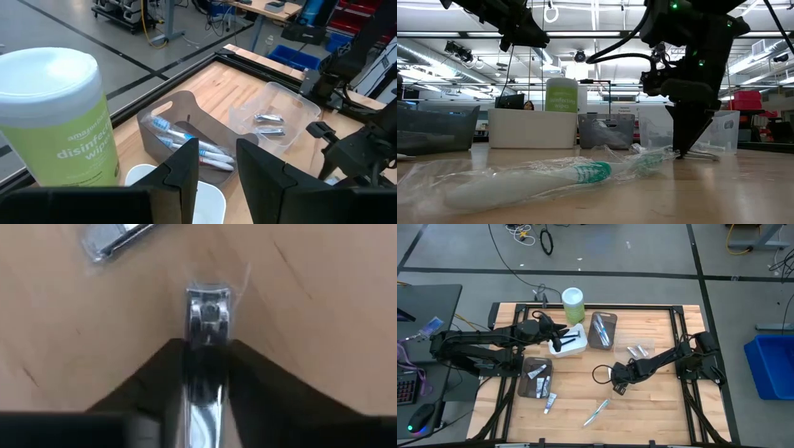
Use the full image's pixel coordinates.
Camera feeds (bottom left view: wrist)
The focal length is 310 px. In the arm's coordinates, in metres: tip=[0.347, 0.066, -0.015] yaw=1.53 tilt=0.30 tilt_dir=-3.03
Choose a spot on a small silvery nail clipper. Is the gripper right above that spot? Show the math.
Small silvery nail clipper: at (207, 310)
Going straight down, the gripper lands at: (210, 349)
Offset right in the image ≈ -0.002 m
Offset up in the image ≈ 0.015 m
Image right, in the arm's axes = (cos(yaw), sin(yaw)) = (cos(1.53), sin(1.53)) = (0.041, 0.999)
Image up, in the arm's axes = (-sin(yaw), cos(yaw)) = (-0.999, 0.041)
Move = offset right · image right + offset up · image up = -0.002 · (0.041, 0.999) + 0.015 · (-0.999, 0.041) = (-0.015, -0.001) m
New position = tip + move = (0.347, 0.066) + (-0.015, -0.001) = (0.332, 0.065) m
Length of the move = √((-0.015)² + (-0.001)²) = 0.015 m
Lined up (within 0.02 m)? 0.015 < 0.02, so yes
